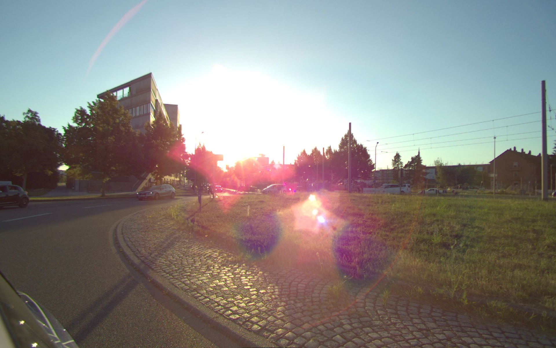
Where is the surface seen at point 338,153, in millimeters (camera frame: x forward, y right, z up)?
(71315, 16030, 4606)

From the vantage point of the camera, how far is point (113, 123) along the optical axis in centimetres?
3656

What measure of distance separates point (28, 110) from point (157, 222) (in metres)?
29.1

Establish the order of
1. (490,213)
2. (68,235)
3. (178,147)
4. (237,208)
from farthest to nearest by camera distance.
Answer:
(178,147)
(237,208)
(490,213)
(68,235)

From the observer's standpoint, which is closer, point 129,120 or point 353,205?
point 353,205

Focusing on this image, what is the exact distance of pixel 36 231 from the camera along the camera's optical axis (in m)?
8.79

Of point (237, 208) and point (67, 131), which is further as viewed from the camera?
point (67, 131)

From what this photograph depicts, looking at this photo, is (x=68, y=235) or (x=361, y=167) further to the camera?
(x=361, y=167)

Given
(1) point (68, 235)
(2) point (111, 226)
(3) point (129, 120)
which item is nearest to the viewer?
(1) point (68, 235)

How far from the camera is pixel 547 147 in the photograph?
2024 centimetres

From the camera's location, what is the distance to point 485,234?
21.3 ft

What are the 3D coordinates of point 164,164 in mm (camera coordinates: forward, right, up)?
(41553, -15681, 1200)

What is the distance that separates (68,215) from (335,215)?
1193cm

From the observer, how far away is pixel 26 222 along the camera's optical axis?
425 inches

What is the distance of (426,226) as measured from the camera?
680 cm

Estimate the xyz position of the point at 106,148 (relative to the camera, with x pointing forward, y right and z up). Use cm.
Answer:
(3569, -2068, 290)

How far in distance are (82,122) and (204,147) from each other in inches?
1464

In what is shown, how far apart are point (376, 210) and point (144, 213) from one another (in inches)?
403

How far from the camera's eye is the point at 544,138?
66.5ft

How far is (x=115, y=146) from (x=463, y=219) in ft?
118

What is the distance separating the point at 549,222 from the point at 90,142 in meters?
39.2

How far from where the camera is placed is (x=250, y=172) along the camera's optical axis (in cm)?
7526

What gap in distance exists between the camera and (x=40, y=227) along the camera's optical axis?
9616mm
